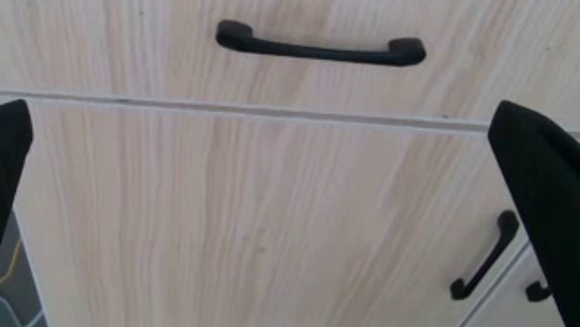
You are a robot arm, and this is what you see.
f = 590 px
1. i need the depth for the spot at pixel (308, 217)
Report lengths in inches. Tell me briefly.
The estimated depth of the spot at pixel (308, 217) from the camera is 21in.
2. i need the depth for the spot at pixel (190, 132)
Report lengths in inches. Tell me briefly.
The estimated depth of the spot at pixel (190, 132) from the camera is 18in.
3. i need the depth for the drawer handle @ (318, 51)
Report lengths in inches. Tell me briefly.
The estimated depth of the drawer handle @ (318, 51) from the camera is 15in.
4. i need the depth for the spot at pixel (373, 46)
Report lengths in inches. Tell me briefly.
The estimated depth of the spot at pixel (373, 46) from the camera is 15in.
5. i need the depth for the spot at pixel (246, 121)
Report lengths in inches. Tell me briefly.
The estimated depth of the spot at pixel (246, 121) from the camera is 17in.
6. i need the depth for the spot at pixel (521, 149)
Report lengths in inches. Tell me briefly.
The estimated depth of the spot at pixel (521, 149) from the camera is 5in.
